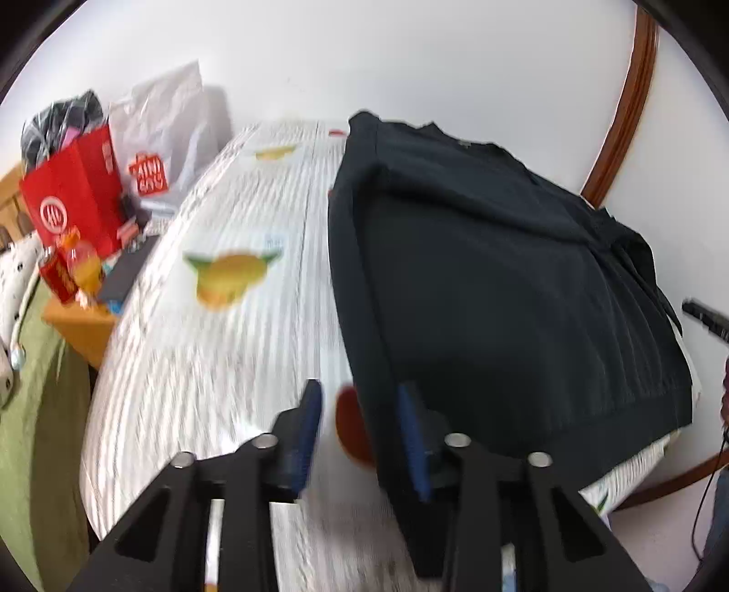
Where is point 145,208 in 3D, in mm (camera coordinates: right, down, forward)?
(-445, -223, 420)

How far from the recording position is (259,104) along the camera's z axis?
0.419 metres

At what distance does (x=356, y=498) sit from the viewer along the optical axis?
11.8 cm

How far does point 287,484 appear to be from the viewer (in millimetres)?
63

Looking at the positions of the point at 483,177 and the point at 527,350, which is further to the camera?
the point at 483,177

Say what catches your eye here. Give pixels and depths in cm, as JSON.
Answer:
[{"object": "dark navy knitted sweater", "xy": [491, 282], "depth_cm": 21.6}]

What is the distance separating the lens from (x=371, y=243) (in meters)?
0.223

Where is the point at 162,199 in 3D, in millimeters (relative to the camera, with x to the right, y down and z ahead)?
(-391, -232, 415)

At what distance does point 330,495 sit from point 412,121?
631 mm

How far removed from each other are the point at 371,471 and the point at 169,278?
19.7 cm

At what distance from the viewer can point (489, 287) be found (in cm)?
21.2

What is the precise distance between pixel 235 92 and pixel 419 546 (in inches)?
27.06

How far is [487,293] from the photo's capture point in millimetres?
207

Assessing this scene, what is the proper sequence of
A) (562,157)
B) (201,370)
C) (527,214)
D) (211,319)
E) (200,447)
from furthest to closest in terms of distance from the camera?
(562,157) → (527,214) → (211,319) → (201,370) → (200,447)

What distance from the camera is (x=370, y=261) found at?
210 millimetres

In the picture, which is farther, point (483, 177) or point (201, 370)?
point (483, 177)

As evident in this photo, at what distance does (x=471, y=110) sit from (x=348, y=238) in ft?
1.790

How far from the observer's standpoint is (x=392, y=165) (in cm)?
26.5
